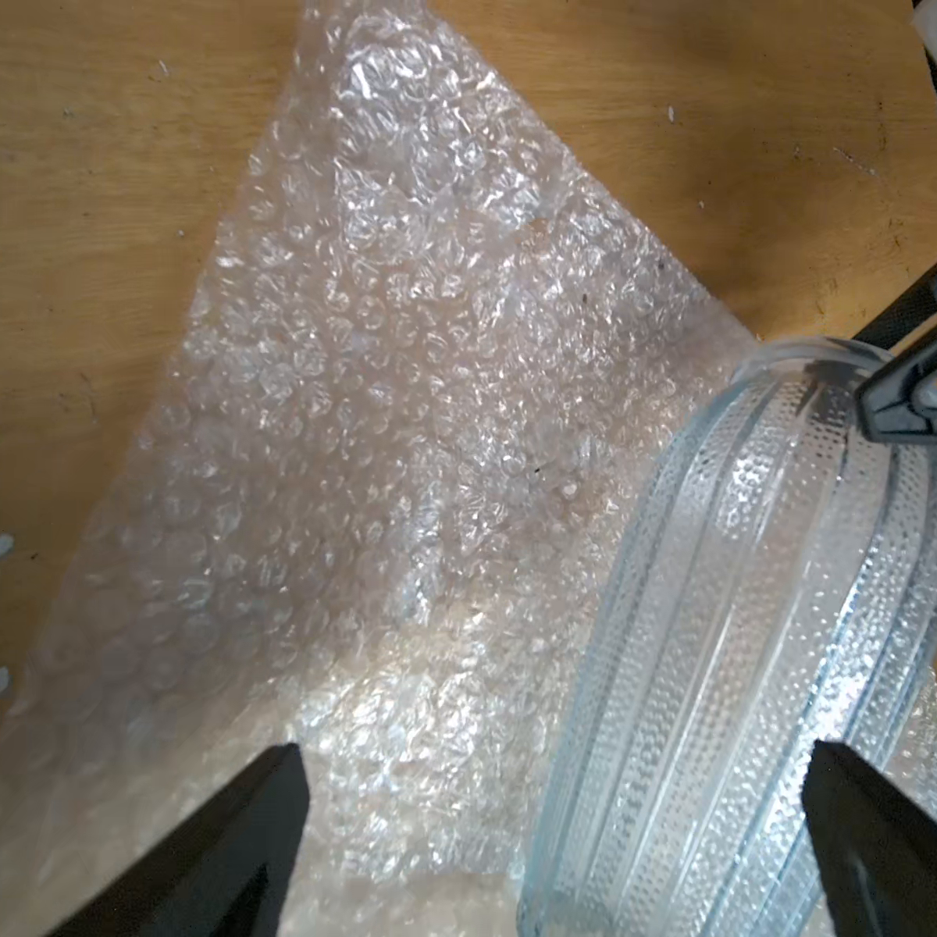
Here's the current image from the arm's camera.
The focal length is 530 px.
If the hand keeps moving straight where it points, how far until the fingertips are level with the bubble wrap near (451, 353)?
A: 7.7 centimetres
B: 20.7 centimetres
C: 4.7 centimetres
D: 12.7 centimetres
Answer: D: 12.7 centimetres
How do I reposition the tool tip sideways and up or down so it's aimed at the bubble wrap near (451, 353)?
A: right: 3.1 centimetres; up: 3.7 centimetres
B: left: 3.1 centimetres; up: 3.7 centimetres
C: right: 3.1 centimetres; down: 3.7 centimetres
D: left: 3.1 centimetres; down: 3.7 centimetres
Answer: B: left: 3.1 centimetres; up: 3.7 centimetres
